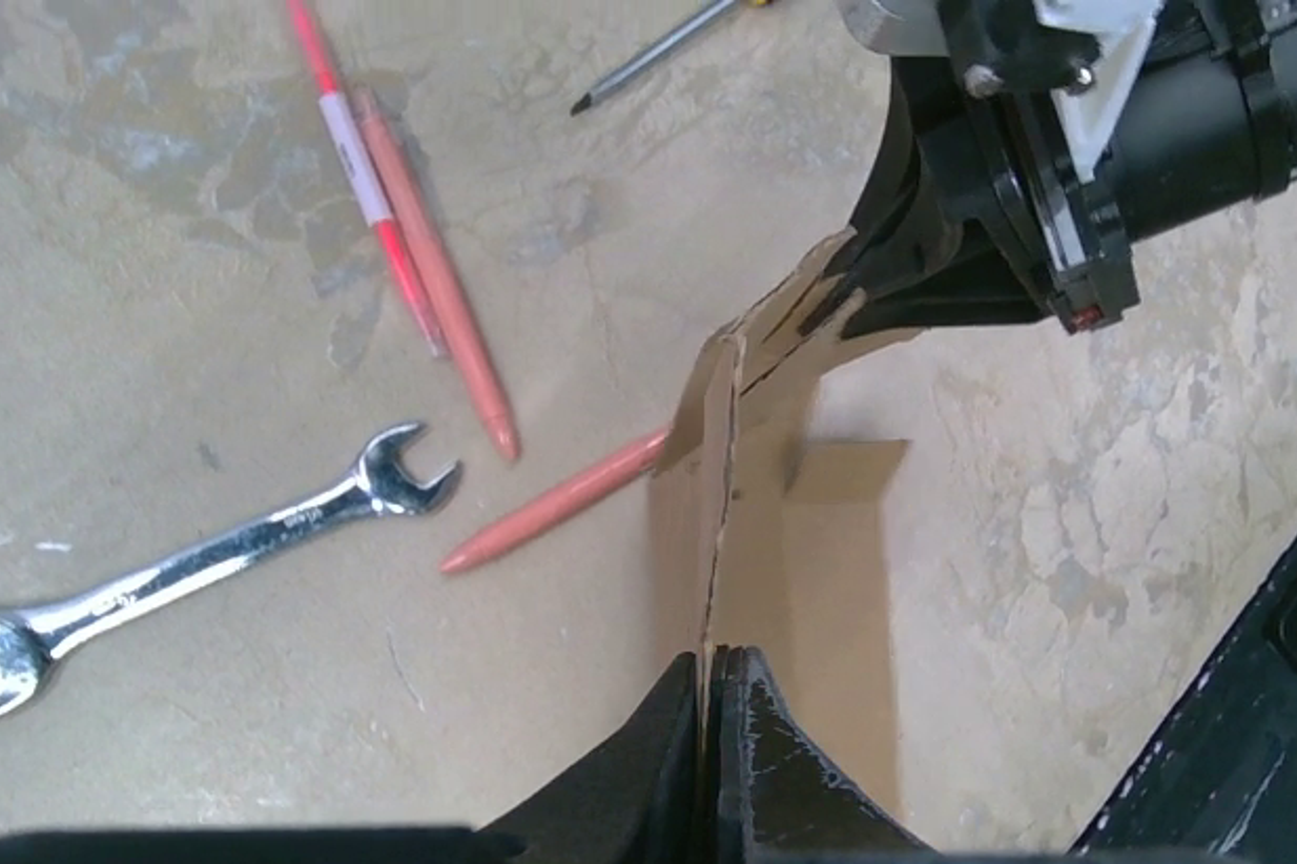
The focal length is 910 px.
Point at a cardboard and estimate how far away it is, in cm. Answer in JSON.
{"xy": [766, 495], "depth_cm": 37.4}
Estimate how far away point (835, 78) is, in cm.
40.5
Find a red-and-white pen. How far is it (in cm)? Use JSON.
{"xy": [333, 99], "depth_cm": 32.3}
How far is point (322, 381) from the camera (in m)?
0.323
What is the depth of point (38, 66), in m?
0.300
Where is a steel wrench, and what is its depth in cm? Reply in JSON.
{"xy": [24, 640], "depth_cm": 28.4}
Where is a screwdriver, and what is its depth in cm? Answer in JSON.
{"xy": [610, 83], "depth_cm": 36.2}
